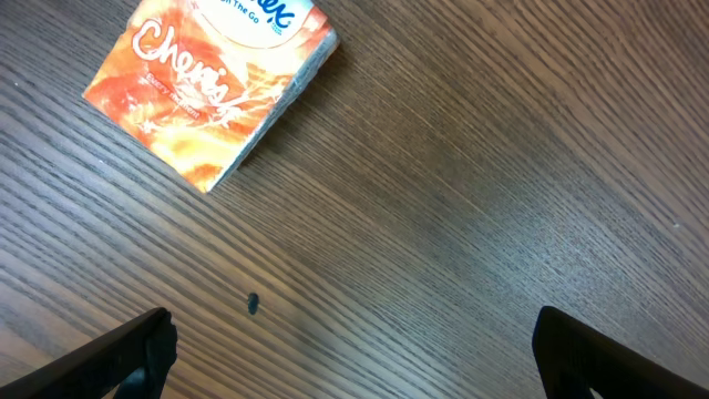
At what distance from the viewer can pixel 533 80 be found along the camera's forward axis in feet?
0.477

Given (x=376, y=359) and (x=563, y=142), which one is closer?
(x=563, y=142)

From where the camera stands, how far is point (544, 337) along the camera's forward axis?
9.0 cm

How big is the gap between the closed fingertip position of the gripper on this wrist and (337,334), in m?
0.103

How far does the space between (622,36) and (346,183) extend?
124 mm

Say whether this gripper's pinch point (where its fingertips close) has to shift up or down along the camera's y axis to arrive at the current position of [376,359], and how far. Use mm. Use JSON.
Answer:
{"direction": "down", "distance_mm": 54}

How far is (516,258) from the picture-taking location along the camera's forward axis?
6.90 inches

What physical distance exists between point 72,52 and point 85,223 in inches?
2.95

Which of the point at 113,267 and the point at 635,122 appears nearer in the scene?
the point at 635,122

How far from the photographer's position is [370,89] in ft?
0.477

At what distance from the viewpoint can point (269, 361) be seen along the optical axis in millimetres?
198

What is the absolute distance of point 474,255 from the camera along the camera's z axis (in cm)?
17.4

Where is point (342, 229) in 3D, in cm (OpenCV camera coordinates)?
(-0.6, 1.4, 16.8)

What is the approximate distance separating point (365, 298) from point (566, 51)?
14.1cm

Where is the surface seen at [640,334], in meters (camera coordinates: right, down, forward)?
(0.156, 0.073, 0.194)

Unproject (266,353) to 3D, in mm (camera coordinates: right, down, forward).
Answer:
(-48, 83, 195)

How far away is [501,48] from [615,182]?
0.271 ft

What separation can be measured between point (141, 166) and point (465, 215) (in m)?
0.147

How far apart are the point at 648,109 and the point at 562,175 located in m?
0.043

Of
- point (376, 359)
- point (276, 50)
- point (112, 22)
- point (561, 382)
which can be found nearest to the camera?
point (561, 382)

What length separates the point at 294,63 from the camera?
0.383 feet

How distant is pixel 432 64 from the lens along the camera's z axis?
0.143 m

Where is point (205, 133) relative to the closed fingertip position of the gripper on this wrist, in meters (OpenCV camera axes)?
(-0.050, -0.056, 0.026)

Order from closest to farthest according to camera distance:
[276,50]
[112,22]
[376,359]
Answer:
[276,50]
[112,22]
[376,359]

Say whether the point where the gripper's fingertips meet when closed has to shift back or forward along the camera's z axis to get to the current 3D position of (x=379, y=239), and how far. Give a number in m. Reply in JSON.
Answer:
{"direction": "forward", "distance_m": 0.075}

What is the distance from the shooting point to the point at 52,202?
0.162 meters
